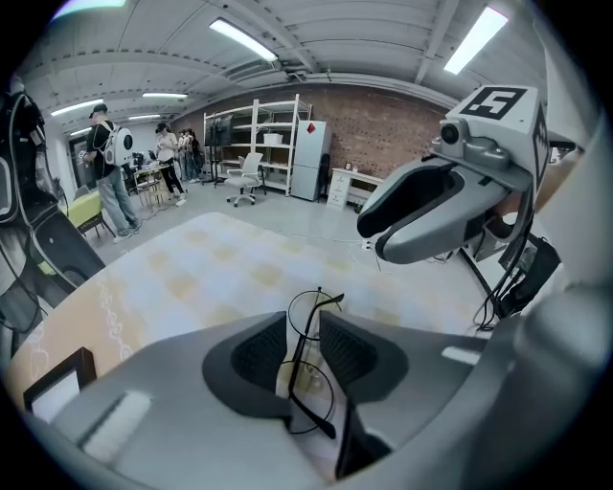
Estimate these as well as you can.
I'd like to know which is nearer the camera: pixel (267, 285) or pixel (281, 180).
pixel (267, 285)

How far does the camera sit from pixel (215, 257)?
0.17 metres

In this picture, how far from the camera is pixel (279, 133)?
2.89 metres

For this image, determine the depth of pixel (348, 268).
0.20 metres

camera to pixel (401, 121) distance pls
1.89 metres

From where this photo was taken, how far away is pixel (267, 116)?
2.82 metres

